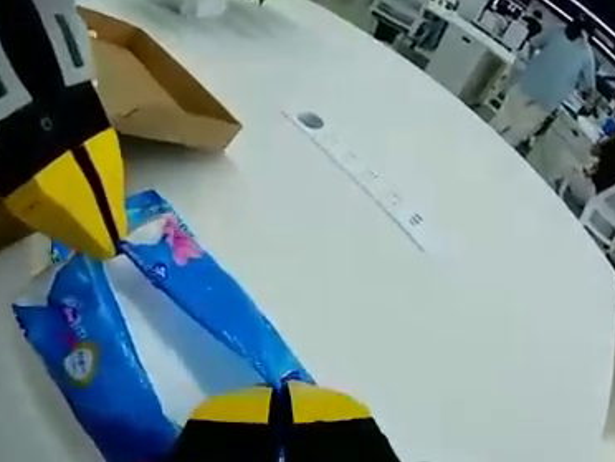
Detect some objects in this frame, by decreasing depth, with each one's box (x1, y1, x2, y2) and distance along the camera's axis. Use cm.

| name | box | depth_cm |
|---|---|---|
| white power strip | [284, 111, 443, 255] | 44.1 |
| cardboard box | [79, 8, 241, 151] | 37.8 |

